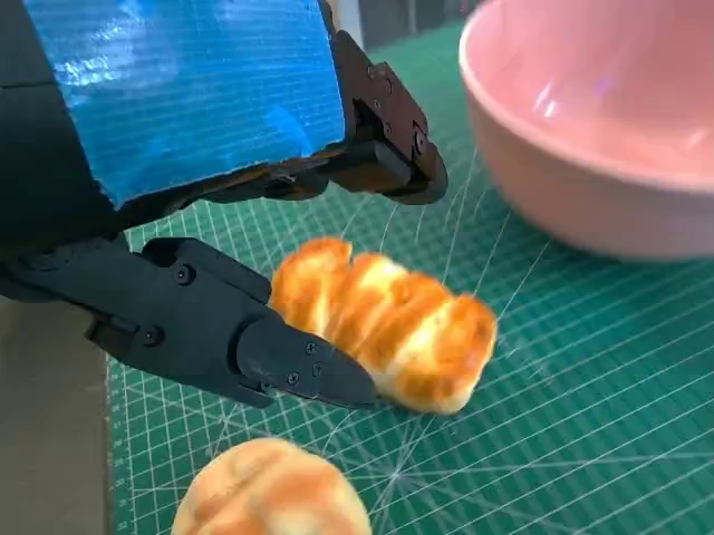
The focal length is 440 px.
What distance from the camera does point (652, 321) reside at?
22.6 centimetres

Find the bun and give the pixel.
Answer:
[268, 490]

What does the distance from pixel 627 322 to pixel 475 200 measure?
0.12 meters

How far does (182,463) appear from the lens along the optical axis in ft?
0.69

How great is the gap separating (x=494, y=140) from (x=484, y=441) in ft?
0.45

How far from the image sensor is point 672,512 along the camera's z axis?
0.18 m

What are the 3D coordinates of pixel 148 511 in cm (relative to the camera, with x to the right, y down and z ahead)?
(-9.6, 11.1, 20.0)

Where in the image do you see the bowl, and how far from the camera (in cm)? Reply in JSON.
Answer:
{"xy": [591, 133], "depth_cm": 30.8}

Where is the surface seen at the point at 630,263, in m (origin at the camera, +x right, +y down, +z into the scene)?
(0.158, -0.004, 0.249)

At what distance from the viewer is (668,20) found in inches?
10.64

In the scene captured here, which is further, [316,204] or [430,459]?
[316,204]

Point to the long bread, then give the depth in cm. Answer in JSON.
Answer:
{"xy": [386, 321], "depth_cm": 18.8}

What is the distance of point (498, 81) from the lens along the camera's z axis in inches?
10.45

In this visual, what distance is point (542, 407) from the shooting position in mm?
207

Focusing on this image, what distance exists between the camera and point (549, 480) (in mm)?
188

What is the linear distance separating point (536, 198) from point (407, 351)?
0.10 m

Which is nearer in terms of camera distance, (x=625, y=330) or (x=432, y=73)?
(x=625, y=330)

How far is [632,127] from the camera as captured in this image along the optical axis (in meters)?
0.30

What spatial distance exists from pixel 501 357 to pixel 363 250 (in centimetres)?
10.6
